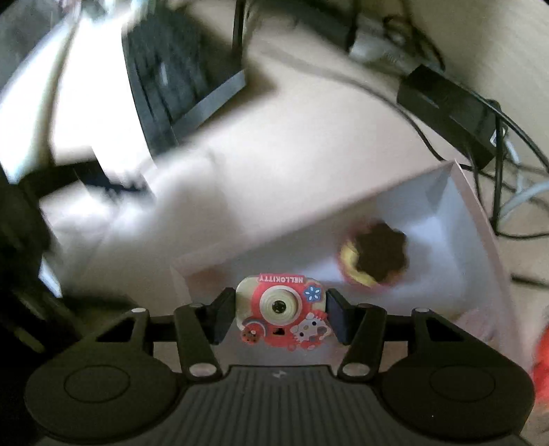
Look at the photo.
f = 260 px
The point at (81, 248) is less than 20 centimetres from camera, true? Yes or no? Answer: no
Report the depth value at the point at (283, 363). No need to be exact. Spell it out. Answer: nineteen centimetres
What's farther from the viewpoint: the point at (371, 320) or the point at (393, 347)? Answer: the point at (393, 347)
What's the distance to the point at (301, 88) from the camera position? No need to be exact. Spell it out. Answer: twenty-nine centimetres
